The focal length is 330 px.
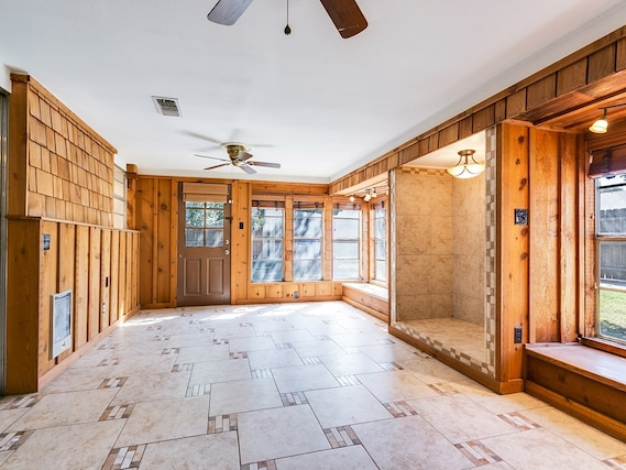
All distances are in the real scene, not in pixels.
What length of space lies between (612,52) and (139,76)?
10.5 ft

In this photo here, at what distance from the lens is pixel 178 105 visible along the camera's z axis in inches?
125

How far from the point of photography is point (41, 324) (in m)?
2.73

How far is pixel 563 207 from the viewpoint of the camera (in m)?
2.89

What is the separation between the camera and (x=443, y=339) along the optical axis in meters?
3.61

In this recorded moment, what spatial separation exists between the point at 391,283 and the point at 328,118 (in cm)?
233

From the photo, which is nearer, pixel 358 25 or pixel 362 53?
pixel 358 25

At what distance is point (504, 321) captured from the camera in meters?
2.72

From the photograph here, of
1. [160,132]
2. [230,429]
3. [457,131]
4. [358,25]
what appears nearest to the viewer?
[358,25]

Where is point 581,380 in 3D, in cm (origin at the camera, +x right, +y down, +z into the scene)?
(192, 104, 238)

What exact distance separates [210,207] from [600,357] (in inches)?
230

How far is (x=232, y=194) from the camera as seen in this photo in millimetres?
6395

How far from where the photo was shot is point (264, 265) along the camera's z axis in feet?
21.9

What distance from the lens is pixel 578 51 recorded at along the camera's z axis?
2054 millimetres

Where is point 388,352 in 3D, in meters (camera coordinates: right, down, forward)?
(0.85, 1.32, 3.71)

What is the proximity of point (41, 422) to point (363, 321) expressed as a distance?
3896 millimetres

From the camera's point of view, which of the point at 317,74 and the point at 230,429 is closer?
the point at 230,429

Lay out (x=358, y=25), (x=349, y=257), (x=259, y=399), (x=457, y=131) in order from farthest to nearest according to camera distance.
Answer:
1. (x=349, y=257)
2. (x=457, y=131)
3. (x=259, y=399)
4. (x=358, y=25)

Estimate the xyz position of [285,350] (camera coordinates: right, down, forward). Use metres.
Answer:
(-0.32, 1.32, 3.75)

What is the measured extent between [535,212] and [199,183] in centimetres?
537

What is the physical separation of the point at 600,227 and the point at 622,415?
156 cm

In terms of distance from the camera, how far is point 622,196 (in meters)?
2.78

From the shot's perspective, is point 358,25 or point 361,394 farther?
point 361,394
